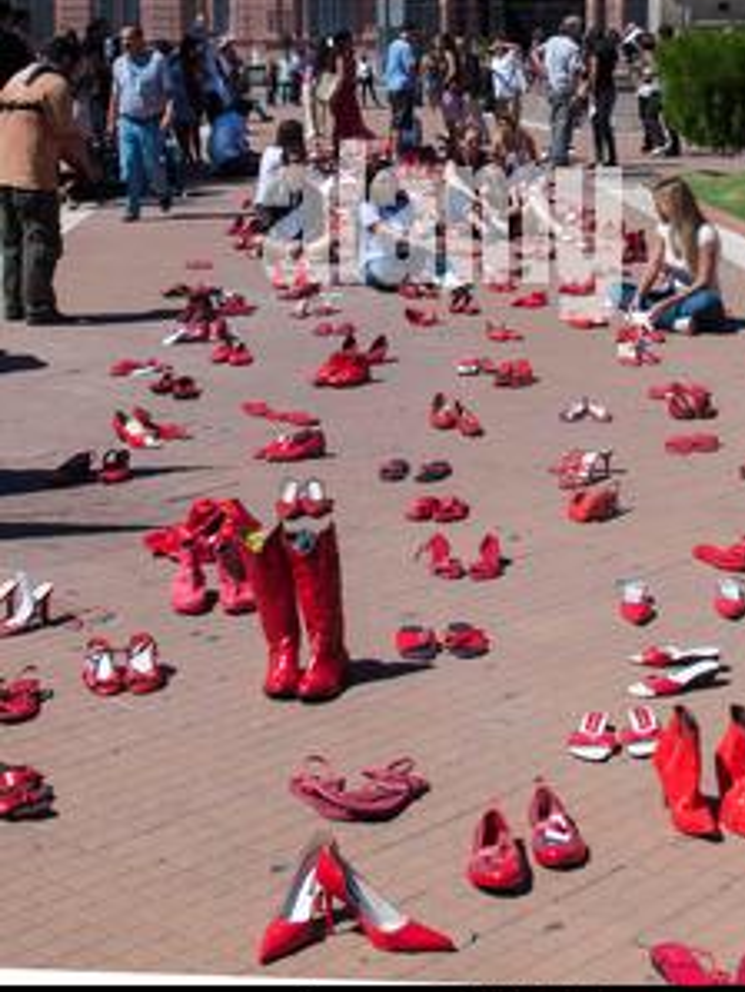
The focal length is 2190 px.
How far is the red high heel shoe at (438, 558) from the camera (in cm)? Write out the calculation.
Opposite edges: (431, 534), (462, 578)
Physical size across the line of sight ≈ 19.6 cm
Apparent size = sqrt((462 - 431)^2 + (578 - 534)^2) = 54 px
Distance = focal length * physical size / apparent size = 2190 * 19.6 / 54 = 794.9 cm
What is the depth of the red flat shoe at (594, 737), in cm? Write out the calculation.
Opposite edges: (567, 742), (621, 742)
Physical size across the line of sight ≈ 15.1 cm
Apparent size = 621 - 567 = 54 px
Distance = focal length * physical size / apparent size = 2190 * 15.1 / 54 = 612.4 cm
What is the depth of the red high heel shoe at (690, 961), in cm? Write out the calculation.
Opposite edges: (651, 967), (729, 971)
Physical size across the line of sight ≈ 16.4 cm
Apparent size = sqrt((729 - 651)^2 + (971 - 967)^2) = 78 px
Distance = focal length * physical size / apparent size = 2190 * 16.4 / 78 = 460.5 cm
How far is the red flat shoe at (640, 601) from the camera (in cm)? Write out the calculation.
Opposite edges: (637, 580), (637, 628)
Physical size across the line of sight ≈ 15.9 cm
Apparent size = 628 - 580 = 48 px
Distance = focal length * physical size / apparent size = 2190 * 15.9 / 48 = 725.4 cm
